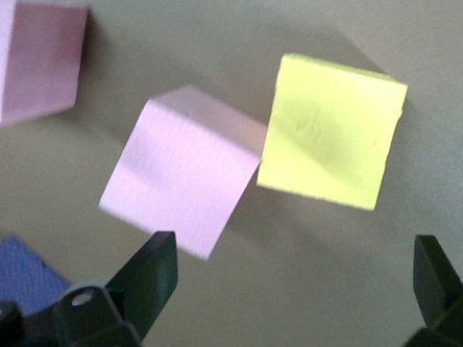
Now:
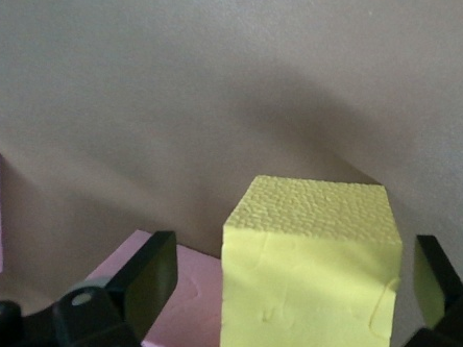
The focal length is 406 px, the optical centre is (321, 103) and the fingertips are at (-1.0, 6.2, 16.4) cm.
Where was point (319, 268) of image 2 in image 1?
[345, 95]
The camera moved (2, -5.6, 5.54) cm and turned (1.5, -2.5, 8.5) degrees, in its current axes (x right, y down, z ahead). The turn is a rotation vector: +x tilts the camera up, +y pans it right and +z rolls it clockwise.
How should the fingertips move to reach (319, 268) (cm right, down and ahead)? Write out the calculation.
Same point in image 1: (345, 95)
Lens distortion: small
Corrected for the turn = (345, 95) rotated by (-1.5, 2.5, -8.5) degrees = (362, 101)
Parallax in y = 101 - 268 = -167 px
Pixels from centre = 101 - 103 = -2 px
Depth = (focal length · move down - pixels from centre · move ahead) / parallax = (406 · (-5.6) - (-2) · 5.54) / (-167) = (-2273.6 - (-11.08)) / (-167) = -2262.52 / (-167) = 13.5 cm
Right of the camera = (x - centre x) · depth / focal length = (319 - 321) · 13.5 / 406 = -0.1 cm
Down from the camera = (y - centre y) · depth / focal length = (268 - 103) · 13.5 / 406 = 5.5 cm
From the fingertips = (right, down, depth) - fingertips = (-0.1, 5.5, 13.5) - (-1.0, 6.2, 16.4) = (0.9, -0.7, -2.9) cm
Between the fingers? maybe
